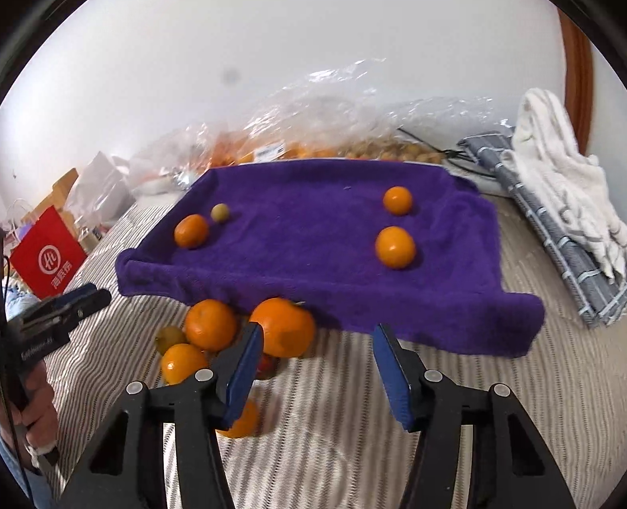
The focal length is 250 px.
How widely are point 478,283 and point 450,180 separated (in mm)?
147

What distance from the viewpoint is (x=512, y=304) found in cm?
11.7

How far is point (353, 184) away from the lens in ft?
0.975

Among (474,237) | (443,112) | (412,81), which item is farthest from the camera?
(412,81)

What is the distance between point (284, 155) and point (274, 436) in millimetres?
359

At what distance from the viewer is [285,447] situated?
11.1cm

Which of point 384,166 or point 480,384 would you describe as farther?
point 384,166

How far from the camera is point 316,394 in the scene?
0.136 meters

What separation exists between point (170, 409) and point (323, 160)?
304 mm

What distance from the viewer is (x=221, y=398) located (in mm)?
63

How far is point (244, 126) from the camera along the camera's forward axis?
38.8 cm

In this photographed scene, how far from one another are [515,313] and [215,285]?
0.213 meters

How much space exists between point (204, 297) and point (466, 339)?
0.199 m

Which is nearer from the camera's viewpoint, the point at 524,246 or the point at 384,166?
the point at 524,246

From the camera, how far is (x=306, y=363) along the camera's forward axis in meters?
0.153

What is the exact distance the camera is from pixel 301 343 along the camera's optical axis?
0.139m

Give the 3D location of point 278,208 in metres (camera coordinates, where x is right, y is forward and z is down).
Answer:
(-0.042, 0.286, -0.054)

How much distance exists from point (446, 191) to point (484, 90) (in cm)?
25.3

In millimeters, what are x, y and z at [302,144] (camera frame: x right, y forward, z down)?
(-18, 358, -173)

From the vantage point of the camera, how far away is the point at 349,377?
142 mm

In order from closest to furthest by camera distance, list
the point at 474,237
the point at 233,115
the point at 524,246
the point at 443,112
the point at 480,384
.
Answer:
the point at 480,384 → the point at 474,237 → the point at 524,246 → the point at 443,112 → the point at 233,115

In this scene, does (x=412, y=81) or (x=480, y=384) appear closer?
(x=480, y=384)

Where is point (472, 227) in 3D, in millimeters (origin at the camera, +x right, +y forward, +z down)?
(134, 175, -24)
